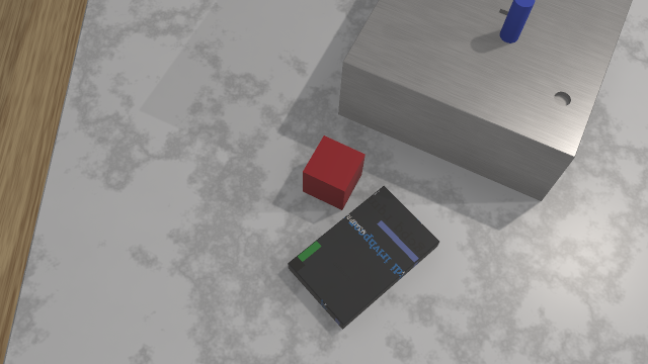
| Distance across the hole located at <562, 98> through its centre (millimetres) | 13 |
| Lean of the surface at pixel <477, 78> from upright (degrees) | 90 |
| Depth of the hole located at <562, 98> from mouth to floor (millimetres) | 5 |
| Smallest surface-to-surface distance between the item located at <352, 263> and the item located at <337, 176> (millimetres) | 9 |
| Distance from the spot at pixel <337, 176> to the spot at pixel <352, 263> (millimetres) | 69 |
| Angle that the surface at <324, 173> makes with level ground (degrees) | 0 |
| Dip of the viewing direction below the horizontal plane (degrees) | 64 |
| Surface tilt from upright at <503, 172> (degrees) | 0 |
